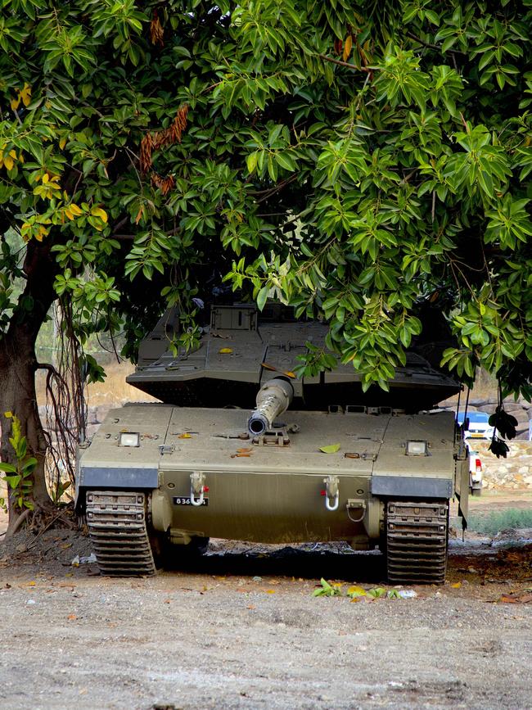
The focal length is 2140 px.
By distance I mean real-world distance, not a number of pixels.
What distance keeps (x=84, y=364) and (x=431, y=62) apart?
24.8ft

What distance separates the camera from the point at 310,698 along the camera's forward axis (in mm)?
9578

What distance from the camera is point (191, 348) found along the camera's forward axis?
65.7 ft

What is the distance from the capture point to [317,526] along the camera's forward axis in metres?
17.1

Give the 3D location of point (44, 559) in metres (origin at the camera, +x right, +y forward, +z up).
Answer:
(-2.18, 21.11, -2.02)

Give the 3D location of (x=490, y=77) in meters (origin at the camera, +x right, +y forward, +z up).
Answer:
(1.63, 15.54, 2.01)

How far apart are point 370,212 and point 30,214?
592cm

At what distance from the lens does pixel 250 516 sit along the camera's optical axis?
17.0 metres

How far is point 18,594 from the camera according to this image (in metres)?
16.1

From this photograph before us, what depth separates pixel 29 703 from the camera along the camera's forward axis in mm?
9062

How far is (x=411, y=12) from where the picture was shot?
15.5 meters

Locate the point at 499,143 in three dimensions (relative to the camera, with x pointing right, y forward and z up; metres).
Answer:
(1.66, 15.21, 1.50)

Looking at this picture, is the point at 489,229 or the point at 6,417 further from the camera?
the point at 6,417

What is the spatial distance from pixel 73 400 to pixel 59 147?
5243 millimetres

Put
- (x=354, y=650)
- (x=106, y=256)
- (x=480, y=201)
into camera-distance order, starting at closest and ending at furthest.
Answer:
(x=354, y=650) → (x=480, y=201) → (x=106, y=256)

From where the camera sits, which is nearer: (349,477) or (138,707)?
(138,707)

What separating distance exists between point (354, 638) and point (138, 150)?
7.58 metres

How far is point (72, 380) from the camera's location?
2314 cm

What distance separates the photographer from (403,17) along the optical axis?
15.6 meters

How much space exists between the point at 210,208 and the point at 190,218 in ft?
0.68

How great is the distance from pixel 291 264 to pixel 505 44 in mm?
2732

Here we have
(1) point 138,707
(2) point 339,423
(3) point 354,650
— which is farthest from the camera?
(2) point 339,423

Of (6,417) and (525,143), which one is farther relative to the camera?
(6,417)
